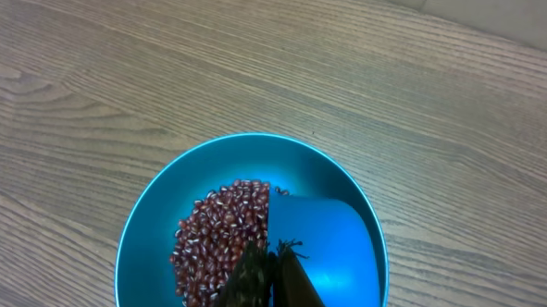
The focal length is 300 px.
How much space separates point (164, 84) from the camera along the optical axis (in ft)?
1.101

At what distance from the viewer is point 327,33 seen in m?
0.353

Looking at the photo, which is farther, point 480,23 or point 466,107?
point 480,23

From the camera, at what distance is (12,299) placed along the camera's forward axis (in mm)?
273

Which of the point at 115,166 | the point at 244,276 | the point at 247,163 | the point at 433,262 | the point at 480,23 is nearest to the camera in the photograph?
the point at 244,276

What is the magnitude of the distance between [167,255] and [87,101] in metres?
0.209

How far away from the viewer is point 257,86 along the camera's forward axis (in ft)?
1.096

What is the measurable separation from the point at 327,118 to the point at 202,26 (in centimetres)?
18.7

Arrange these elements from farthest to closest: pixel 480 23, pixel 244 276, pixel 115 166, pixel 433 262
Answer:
pixel 480 23, pixel 115 166, pixel 433 262, pixel 244 276

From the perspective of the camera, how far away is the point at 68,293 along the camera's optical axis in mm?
273

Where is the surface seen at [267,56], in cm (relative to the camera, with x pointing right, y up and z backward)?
(-0.7, 11.1, -34.5)

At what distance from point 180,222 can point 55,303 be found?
6.00 inches

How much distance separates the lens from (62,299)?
0.893 ft

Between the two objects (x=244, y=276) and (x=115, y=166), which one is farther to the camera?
(x=115, y=166)

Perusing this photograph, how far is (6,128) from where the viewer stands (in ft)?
1.054

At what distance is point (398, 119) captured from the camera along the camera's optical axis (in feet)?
1.051

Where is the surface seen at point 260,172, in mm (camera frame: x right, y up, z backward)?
(-11, -16, -248)

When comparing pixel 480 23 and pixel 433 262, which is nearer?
pixel 433 262

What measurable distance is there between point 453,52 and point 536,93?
3.91 inches

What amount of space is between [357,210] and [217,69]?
227 mm

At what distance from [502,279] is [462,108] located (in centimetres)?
17.3

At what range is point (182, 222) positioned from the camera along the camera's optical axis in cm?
23.8

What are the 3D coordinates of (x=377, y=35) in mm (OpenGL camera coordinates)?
(123, 140, -352)
